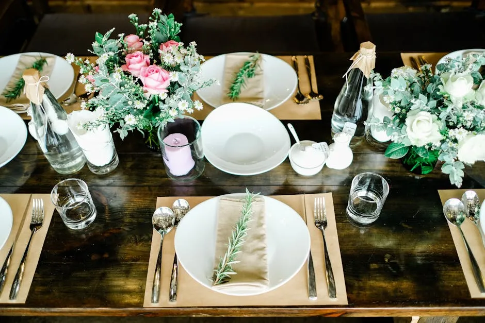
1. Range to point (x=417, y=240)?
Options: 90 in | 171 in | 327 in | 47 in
47 in
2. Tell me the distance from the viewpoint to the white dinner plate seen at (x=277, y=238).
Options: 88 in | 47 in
47 in
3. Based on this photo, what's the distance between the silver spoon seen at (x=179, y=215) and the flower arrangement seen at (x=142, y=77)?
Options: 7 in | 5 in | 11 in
11 in
